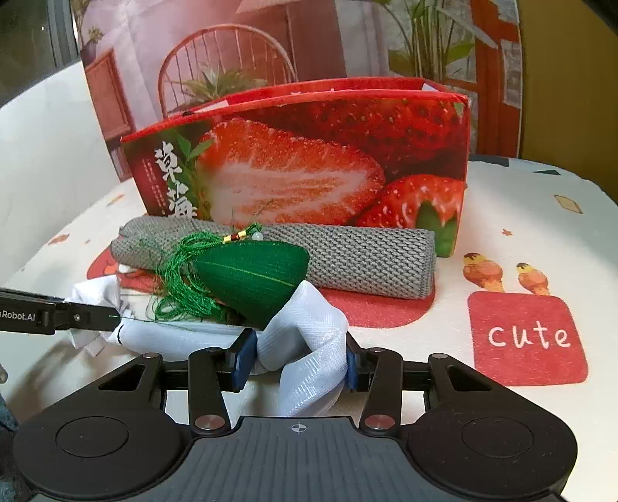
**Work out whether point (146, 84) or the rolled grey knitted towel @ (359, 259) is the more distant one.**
point (146, 84)

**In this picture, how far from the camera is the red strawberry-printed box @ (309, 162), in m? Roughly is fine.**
0.20

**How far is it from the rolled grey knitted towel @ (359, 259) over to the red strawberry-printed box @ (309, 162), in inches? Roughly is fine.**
3

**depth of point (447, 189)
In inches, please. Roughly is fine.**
7

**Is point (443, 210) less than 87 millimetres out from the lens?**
No

